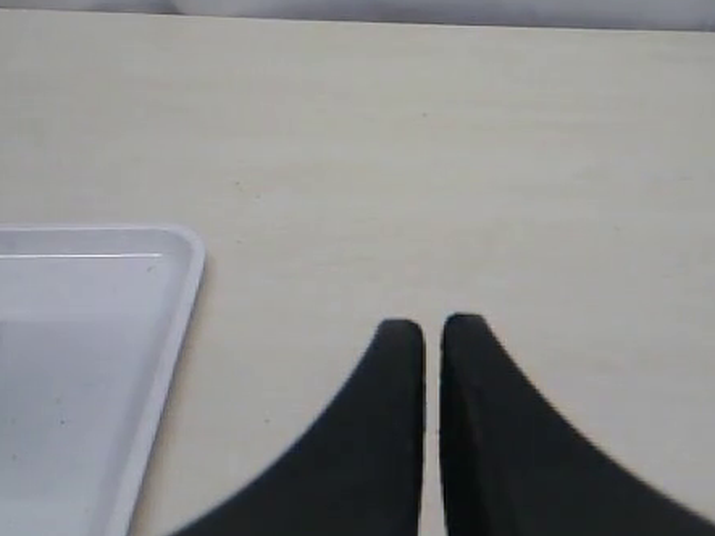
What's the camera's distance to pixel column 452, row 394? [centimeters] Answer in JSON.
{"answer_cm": 10.0}

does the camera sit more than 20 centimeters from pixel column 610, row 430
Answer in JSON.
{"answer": true}

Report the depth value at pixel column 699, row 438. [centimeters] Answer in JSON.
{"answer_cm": 34.2}

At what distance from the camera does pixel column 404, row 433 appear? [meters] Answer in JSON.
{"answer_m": 0.084}

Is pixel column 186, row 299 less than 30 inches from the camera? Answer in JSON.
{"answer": true}

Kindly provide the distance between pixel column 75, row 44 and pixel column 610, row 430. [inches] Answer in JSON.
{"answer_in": 20.2}

